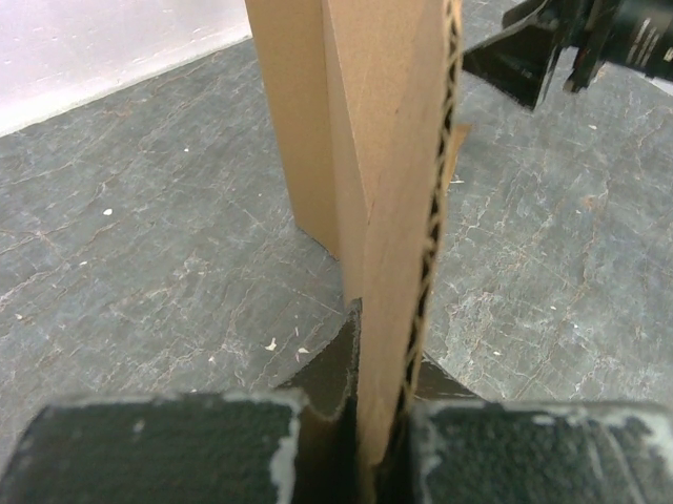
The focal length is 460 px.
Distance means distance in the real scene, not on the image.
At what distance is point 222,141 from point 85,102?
0.16m

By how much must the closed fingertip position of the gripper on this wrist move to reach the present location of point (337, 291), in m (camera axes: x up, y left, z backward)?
(-0.015, 0.011, -0.245)

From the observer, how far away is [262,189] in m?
0.45

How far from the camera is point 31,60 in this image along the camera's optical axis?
1.584 feet

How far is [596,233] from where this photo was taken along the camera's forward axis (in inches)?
17.10

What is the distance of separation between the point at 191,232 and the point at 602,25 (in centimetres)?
35.9

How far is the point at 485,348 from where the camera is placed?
1.204 feet

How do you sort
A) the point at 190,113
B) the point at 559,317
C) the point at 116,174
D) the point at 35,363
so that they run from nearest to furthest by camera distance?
1. the point at 35,363
2. the point at 559,317
3. the point at 116,174
4. the point at 190,113

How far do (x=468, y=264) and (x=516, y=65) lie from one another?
0.570 ft

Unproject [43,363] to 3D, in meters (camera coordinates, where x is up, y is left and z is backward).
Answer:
(-0.083, 0.216, -0.357)

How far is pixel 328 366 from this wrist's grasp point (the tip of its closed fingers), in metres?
0.06

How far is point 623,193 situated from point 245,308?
0.41 metres

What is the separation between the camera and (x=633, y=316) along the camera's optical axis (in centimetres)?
38.4

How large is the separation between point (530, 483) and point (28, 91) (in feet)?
1.98

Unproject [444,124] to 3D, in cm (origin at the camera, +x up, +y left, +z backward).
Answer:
(1.7, -1.4, -5.9)

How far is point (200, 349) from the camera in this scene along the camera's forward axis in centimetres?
36.4

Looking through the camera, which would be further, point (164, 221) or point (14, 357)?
point (164, 221)

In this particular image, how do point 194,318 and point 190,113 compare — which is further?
point 190,113

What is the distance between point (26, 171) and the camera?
456 millimetres

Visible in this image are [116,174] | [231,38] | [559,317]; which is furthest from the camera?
[231,38]

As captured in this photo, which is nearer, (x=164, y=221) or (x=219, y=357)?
(x=219, y=357)

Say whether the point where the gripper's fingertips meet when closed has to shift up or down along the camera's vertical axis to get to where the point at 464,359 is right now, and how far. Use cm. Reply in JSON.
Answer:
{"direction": "down", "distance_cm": 6.9}

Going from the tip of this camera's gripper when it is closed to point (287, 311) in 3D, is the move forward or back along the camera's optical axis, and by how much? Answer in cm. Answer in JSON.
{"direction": "forward", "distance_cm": 23.4}

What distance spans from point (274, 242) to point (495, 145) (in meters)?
0.27

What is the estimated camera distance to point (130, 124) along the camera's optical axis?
19.49 inches

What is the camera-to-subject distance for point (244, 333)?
0.37 metres

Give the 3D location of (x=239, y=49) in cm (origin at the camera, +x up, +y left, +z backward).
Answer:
(25.0, 11.8, -57.3)
